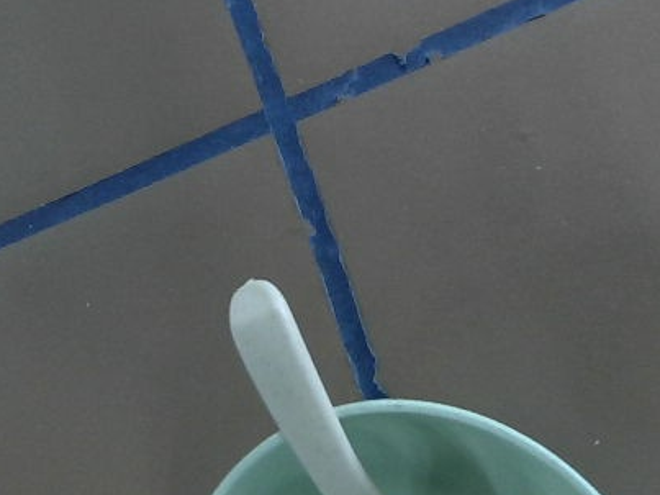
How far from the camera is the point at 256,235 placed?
0.282m

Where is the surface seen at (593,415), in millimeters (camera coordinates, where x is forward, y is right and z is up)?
(247, 86, -54)

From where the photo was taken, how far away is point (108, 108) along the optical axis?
303 mm

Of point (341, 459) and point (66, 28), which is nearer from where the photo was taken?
point (341, 459)

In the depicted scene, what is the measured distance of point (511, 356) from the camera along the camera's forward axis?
0.837 ft

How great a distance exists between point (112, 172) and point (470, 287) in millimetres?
147

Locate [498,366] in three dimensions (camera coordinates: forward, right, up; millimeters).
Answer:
(256, 57, -40)

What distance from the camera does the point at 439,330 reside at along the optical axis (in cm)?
26.2

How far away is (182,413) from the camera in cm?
28.6

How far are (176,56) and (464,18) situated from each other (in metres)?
0.113

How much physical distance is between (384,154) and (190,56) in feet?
0.289

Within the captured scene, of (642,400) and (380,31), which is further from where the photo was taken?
(380,31)

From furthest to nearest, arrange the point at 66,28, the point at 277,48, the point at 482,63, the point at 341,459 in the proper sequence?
the point at 66,28 > the point at 277,48 > the point at 482,63 > the point at 341,459

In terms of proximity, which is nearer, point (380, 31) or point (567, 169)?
point (567, 169)

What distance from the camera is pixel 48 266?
1.003 feet

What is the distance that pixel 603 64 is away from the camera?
0.252 meters

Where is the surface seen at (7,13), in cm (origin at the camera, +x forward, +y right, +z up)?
(32.1, -13.7, 9.9)

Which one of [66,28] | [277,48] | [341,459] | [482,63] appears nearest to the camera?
[341,459]

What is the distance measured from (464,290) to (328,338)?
0.051 meters

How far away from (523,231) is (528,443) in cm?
7.7

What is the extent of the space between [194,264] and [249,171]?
0.041 meters

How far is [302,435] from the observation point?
23.0cm

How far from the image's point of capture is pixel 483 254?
25.9cm
